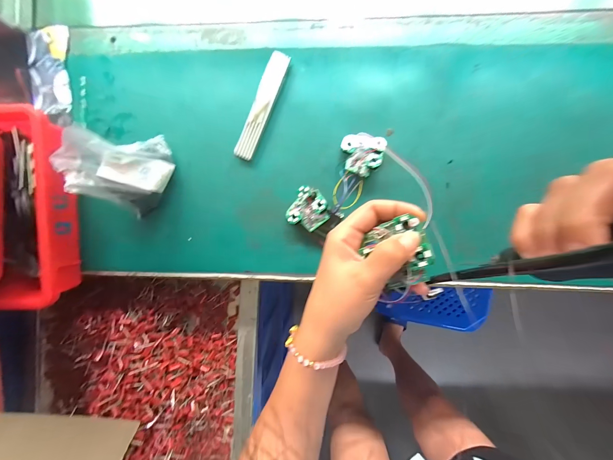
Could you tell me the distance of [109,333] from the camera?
1.309 feet

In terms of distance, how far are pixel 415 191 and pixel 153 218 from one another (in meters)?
0.350

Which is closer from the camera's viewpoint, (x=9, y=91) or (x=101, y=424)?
(x=9, y=91)

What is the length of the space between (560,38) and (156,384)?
28.07 inches

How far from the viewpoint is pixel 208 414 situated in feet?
1.421

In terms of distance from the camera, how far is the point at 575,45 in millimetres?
315

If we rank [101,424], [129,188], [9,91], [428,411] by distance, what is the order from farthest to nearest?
[428,411] → [101,424] → [9,91] → [129,188]

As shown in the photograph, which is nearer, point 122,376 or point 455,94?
point 455,94

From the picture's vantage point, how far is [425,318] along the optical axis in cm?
65.6

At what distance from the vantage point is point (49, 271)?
312 mm

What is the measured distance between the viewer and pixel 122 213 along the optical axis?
35.8 cm

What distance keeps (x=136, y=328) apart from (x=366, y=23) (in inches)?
21.61

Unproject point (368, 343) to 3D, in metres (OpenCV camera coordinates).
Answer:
(0.247, 0.452, 1.038)

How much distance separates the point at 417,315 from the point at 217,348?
1.593 feet

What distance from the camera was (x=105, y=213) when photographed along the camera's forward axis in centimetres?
35.8

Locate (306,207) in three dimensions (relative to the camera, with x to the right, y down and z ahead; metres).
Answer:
(0.000, -0.030, 0.344)

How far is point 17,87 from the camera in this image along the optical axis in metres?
0.351

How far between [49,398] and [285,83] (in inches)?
25.83

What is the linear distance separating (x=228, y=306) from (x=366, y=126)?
14.02 inches

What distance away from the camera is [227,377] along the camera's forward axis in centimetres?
42.9

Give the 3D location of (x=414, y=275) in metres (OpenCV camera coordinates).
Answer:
(0.082, 0.035, 0.200)

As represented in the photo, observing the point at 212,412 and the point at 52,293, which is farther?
the point at 212,412

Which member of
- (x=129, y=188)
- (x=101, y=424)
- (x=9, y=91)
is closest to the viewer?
(x=129, y=188)
